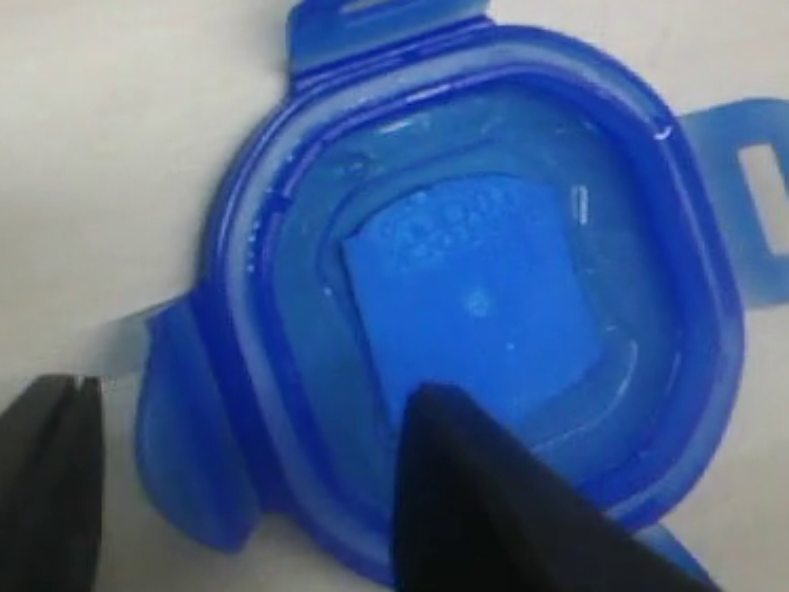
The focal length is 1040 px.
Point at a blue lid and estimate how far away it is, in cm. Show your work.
Position in the image: (468, 206)
Opposite edges: (233, 163), (715, 445)
Size in pixels = sqrt((715 - 233)**2 + (445 - 163)**2) = 558 px
Real size ~ 8.8 cm
Distance from the camera = focal length * real size / size in pixels = 1040 * 8.8 / 558 = 16.4 cm
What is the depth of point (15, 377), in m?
0.14
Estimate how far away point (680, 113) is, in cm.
17.4
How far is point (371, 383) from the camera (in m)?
0.15
